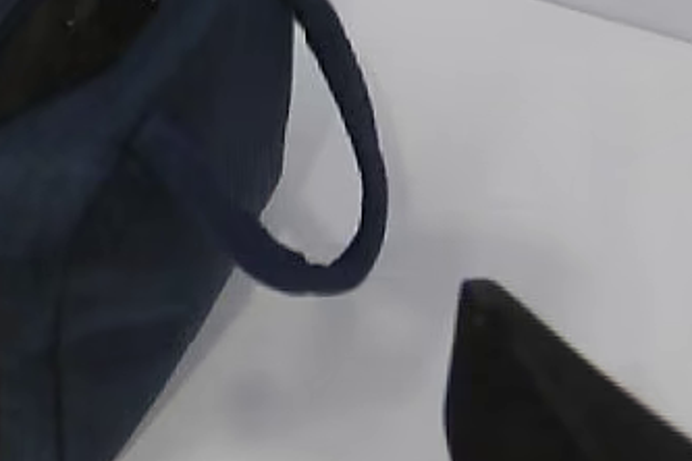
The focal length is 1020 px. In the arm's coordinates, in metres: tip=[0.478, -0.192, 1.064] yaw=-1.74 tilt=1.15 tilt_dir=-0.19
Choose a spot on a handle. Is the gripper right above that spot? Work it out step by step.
Handle: at (275, 264)
Going straight down, the gripper lands: below the picture
Error right in the picture ≈ 0.029 m
Error up in the picture ≈ 0.124 m
Picture right, in the arm's axes = (cos(yaw), sin(yaw)) = (cos(-1.74), sin(-1.74)) = (-0.168, -0.986)
Picture up, in the arm's axes = (-sin(yaw), cos(yaw)) = (0.986, -0.168)
Move = error right × picture right + error up × picture up = 0.029 × (-0.168, -0.986) + 0.124 × (0.986, -0.168) = (0.117, -0.049) m
New position = tip + move = (0.478, -0.192) + (0.117, -0.049) = (0.595, -0.241) m
Distance to move = √(0.117² + (-0.049)²) = 0.127 m
Lined up (within 0.02 m)? 0.127 ≥ 0.02, so no
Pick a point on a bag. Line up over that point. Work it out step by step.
Bag: at (21, 123)
Going straight down, the gripper lands: below the picture
Error right in the picture ≈ -0.052 m
Error up in the picture ≈ 0.154 m
Picture right, in the arm's axes = (cos(yaw), sin(yaw)) = (cos(-1.74), sin(-1.74)) = (-0.168, -0.986)
Picture up, in the arm's axes = (-sin(yaw), cos(yaw)) = (0.986, -0.168)
Move = error right × picture right + error up × picture up = -0.052 × (-0.168, -0.986) + 0.154 × (0.986, -0.168) = (0.161, 0.025) m
New position = tip + move = (0.478, -0.192) + (0.161, 0.025) = (0.639, -0.167) m
Distance to move = √(0.161² + 0.025²) = 0.163 m
Already lined up (within 0.02 m)? 0.163 ≥ 0.02, so no
